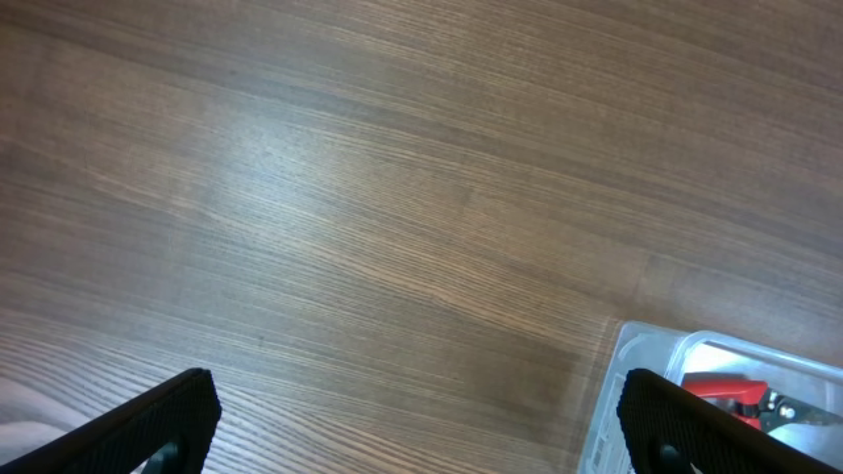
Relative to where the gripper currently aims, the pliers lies 28.9 cm to the right and 21.4 cm down.
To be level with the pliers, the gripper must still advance 18.7 cm.
